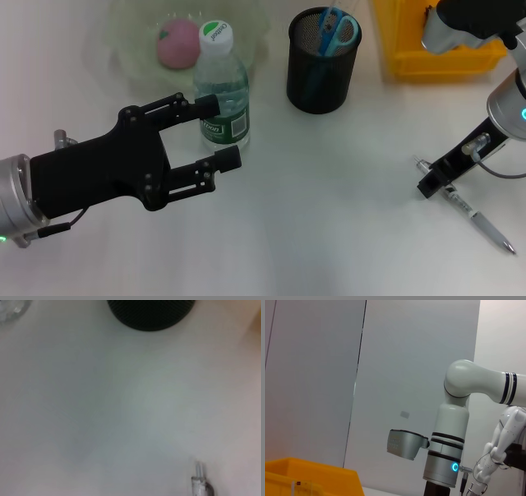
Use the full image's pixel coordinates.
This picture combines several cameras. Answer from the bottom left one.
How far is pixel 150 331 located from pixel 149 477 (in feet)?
0.40

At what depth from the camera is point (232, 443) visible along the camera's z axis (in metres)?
0.19

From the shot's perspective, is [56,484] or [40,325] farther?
[40,325]

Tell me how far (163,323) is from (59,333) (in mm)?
92

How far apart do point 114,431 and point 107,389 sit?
0.118ft

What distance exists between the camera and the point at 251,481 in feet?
0.61

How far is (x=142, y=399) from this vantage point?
0.671 feet

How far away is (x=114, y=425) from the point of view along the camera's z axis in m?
0.20

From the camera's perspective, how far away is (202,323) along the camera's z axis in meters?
0.21

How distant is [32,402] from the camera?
0.697ft

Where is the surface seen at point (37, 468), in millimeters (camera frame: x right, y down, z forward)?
(-77, 57, 202)

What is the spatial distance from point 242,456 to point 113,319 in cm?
15.6

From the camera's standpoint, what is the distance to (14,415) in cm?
21.1

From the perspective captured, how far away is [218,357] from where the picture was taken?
0.675ft

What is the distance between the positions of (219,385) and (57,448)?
0.14m

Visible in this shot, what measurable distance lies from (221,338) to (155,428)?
94mm

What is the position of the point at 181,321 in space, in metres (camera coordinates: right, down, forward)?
(0.042, -0.066, 0.214)

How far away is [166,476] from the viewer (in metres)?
0.19

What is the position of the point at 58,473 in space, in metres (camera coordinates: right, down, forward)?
(-0.060, 0.060, 0.199)

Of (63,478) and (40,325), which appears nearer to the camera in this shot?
(63,478)

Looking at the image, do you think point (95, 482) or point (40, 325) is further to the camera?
point (40, 325)
